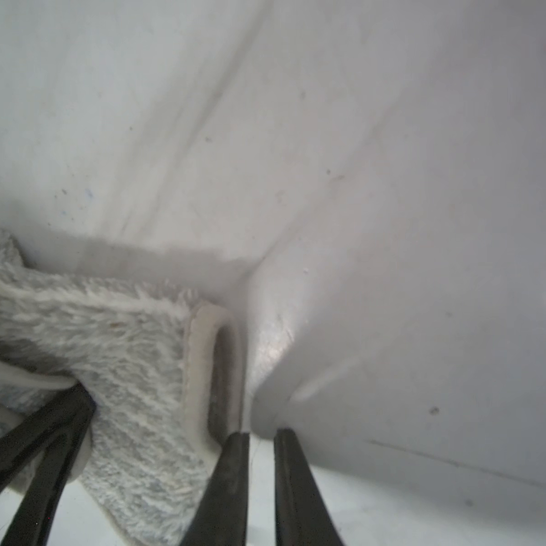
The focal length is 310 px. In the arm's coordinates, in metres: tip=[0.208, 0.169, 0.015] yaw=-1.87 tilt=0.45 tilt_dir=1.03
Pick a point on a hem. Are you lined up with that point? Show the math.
Hem: at (211, 415)
Where the gripper would land: (269, 439)
Offset right in the image ≈ -0.017 m
Offset up in the image ≈ 0.006 m
Image right, in the arm's axes = (cos(yaw), sin(yaw)) = (cos(-1.87), sin(-1.87)) = (-0.295, -0.956)
Image up, in the arm's axes = (-sin(yaw), cos(yaw)) = (0.956, -0.295)
Move = offset right × image right + offset up × image up = -0.017 × (-0.295, -0.956) + 0.006 × (0.956, -0.295) = (0.011, 0.014) m
New position = tip + move = (0.208, 0.169) + (0.011, 0.014) = (0.219, 0.183) m
Length of the move = √(0.011² + 0.014²) = 0.018 m
Lined up (within 0.02 m)? 0.018 < 0.02, so yes
